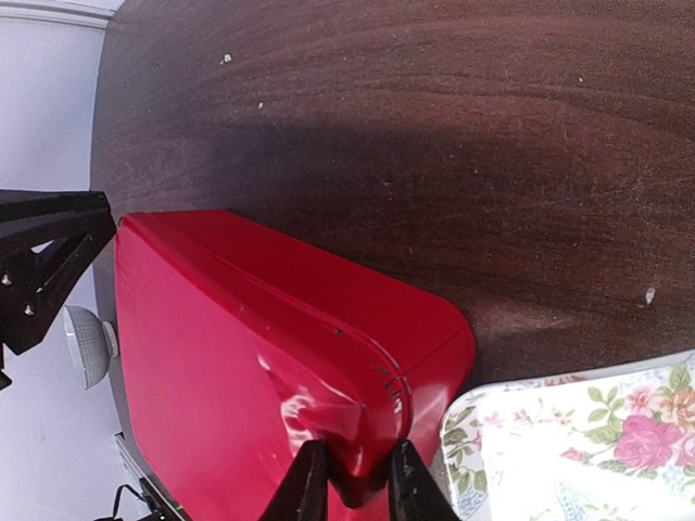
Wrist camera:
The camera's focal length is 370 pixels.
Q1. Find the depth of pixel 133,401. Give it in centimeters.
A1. 19.8 centimeters.

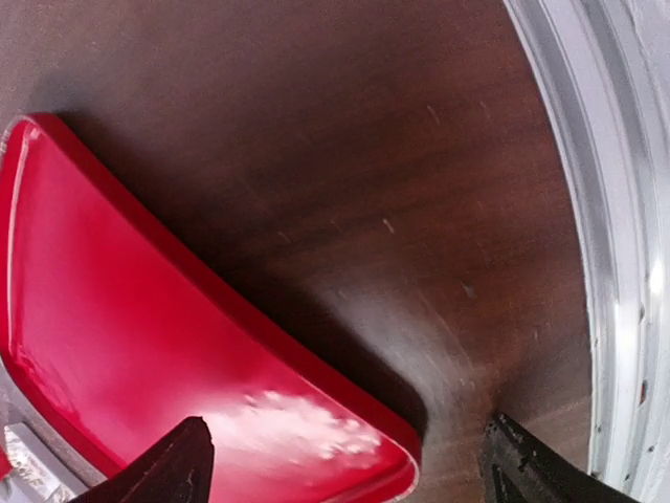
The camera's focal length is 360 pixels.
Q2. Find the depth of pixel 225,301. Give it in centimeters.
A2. 8.5 centimeters.

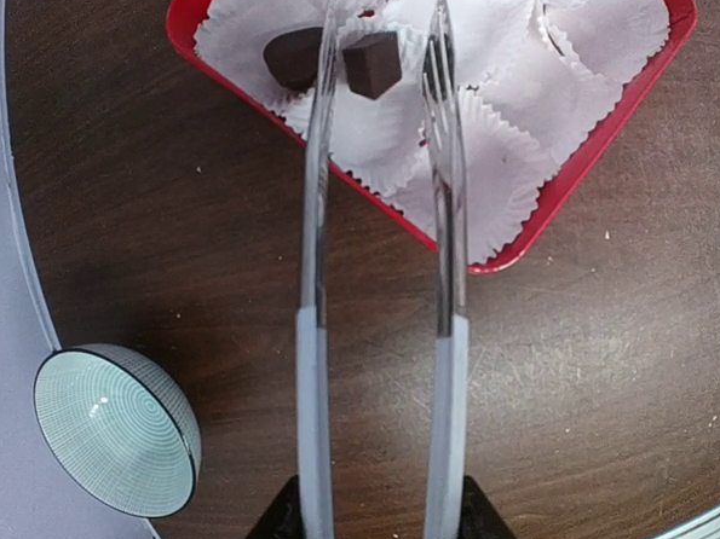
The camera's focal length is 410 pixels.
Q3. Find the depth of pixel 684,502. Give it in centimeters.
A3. 23.6 centimeters.

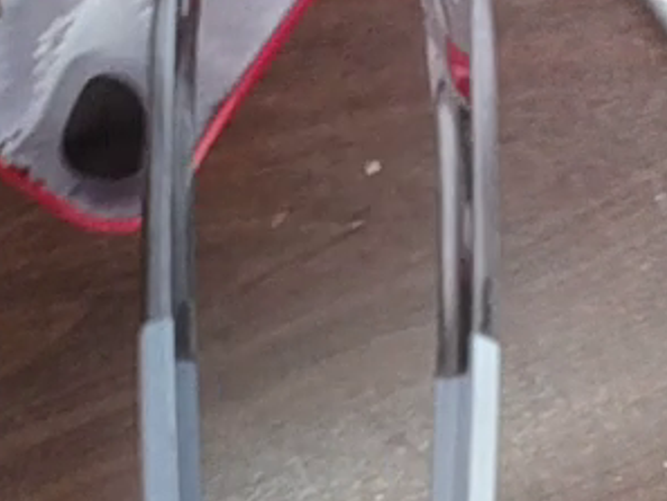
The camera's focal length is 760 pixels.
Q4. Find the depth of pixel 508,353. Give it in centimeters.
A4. 29.4 centimeters.

